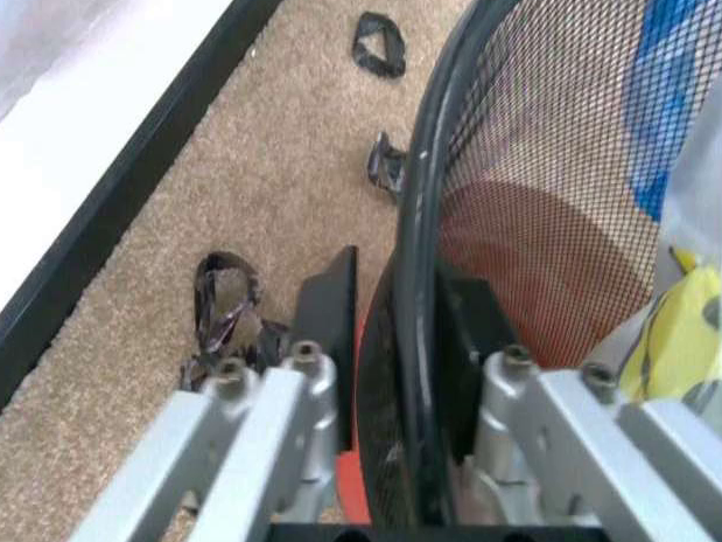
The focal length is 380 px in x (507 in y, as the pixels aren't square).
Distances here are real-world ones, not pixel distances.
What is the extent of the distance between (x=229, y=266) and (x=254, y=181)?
2.71 inches

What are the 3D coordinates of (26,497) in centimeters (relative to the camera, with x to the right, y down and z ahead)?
(-23.7, 12.0, 26.2)

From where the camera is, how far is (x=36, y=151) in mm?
213

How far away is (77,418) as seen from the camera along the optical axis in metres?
0.28

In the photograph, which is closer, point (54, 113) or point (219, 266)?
point (54, 113)

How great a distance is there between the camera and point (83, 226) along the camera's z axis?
272 mm

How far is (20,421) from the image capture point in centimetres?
27.1

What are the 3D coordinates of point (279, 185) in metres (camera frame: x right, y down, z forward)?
(-0.079, -0.062, 0.367)

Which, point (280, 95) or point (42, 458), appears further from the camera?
point (280, 95)

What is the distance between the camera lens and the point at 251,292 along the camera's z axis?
33.2 centimetres

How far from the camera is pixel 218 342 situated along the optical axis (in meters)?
0.31

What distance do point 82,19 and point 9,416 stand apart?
0.804 feet

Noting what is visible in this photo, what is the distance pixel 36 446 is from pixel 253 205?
0.21 metres

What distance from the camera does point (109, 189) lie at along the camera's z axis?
0.28 m

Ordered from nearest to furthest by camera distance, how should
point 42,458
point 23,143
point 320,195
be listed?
point 23,143 → point 42,458 → point 320,195

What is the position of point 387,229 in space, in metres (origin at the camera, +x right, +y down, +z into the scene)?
(0.027, -0.031, 0.382)

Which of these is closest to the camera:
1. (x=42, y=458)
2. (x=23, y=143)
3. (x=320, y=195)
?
(x=23, y=143)

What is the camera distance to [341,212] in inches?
14.78

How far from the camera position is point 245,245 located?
345 mm

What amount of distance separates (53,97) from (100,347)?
0.15 meters

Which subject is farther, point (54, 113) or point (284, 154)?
point (284, 154)

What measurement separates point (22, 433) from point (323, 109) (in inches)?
12.84

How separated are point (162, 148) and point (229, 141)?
6.2cm
